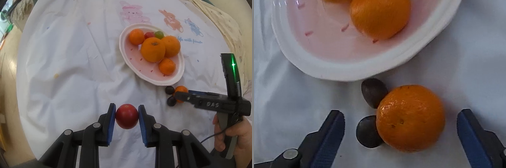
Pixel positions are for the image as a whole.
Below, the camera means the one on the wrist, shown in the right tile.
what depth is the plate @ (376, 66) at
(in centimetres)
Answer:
13.4 cm
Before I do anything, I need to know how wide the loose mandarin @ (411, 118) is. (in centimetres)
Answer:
4.2 cm
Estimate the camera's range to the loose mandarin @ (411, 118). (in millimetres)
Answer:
113 mm
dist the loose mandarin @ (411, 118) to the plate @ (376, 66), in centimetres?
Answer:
4.2 cm
